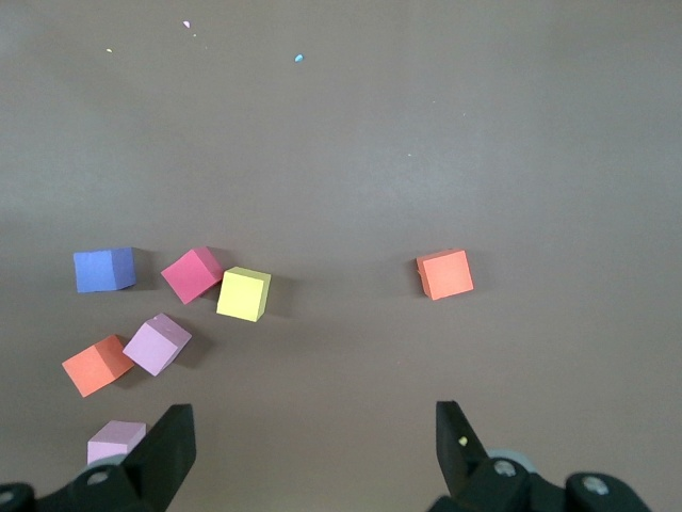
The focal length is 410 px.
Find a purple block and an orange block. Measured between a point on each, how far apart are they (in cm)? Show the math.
Purple block: pixel (160, 340), depth ~ 60.8 cm
Orange block: pixel (96, 367), depth ~ 61.4 cm
Difference in the image plane ~ 10.8 cm
Depth difference = 61.4 - 60.8 = 0.6 cm
Straight-line distance = sqrt(difference in the image plane**2 + depth difference**2) = sqrt(10.8**2 + 0.6**2) = 10.8 cm
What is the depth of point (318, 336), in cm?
66.5
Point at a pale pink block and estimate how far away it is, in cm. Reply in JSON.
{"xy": [119, 436], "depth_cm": 64.1}
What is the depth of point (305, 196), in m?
0.64
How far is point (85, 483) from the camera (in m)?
0.10
